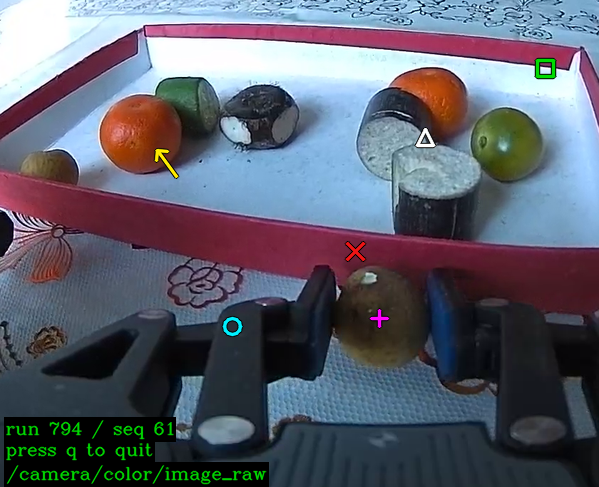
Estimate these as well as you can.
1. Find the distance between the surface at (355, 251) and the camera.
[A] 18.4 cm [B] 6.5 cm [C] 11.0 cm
A
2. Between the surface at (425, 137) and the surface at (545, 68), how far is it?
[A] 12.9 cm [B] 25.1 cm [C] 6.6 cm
A
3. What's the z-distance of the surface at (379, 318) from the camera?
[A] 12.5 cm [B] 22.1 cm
A
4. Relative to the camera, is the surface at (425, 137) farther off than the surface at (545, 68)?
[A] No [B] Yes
A
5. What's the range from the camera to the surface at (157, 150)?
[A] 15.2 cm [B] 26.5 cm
B
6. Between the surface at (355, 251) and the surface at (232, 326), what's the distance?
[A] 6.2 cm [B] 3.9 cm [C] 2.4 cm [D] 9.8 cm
D
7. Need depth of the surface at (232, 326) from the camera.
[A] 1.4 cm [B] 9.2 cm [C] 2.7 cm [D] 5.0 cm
B
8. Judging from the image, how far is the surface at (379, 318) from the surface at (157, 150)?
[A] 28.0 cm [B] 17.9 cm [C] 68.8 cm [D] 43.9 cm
B
